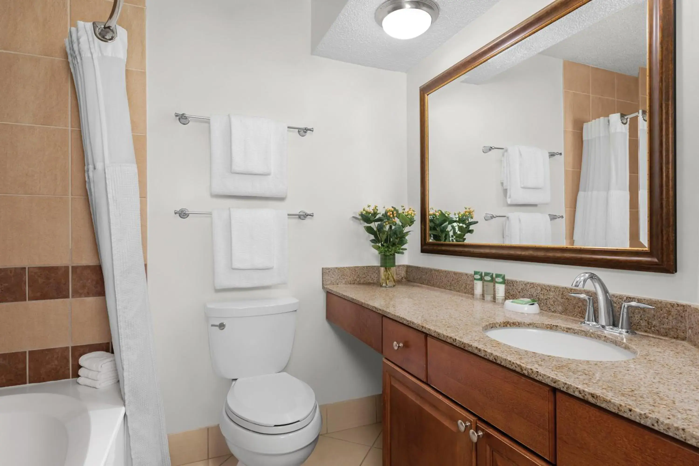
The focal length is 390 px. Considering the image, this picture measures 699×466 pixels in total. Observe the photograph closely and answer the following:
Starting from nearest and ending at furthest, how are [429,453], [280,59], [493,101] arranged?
[429,453], [493,101], [280,59]

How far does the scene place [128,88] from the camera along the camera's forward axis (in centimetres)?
181

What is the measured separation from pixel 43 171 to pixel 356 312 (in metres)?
1.49

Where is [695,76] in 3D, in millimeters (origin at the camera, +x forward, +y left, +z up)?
(1056, -939, 424)

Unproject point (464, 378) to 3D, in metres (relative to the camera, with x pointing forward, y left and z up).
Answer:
(1.10, -0.32, -0.41)

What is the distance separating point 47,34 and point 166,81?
48cm

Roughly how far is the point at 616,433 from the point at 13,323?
2114mm

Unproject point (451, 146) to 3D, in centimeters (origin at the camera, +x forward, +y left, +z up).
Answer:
(206, -54, 46)

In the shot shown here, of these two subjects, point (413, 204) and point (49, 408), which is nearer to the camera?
point (49, 408)

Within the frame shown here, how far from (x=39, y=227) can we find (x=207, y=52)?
3.69 ft

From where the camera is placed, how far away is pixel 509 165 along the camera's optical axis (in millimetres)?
1698

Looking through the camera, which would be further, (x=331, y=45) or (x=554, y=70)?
(x=331, y=45)

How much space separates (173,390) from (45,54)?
1.62 m

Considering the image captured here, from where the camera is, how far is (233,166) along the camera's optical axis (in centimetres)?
194

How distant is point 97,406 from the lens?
4.75 ft

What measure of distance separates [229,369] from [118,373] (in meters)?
0.46

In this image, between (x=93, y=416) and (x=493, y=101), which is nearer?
(x=93, y=416)

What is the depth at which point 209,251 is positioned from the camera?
1.96 meters

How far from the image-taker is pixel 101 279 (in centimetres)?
176

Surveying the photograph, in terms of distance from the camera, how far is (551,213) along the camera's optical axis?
1.50 meters

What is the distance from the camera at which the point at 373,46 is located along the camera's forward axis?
2.10 m

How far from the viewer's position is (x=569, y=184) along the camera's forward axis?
1.42m

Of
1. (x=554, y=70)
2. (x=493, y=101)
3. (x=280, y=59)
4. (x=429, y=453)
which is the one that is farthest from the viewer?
(x=280, y=59)
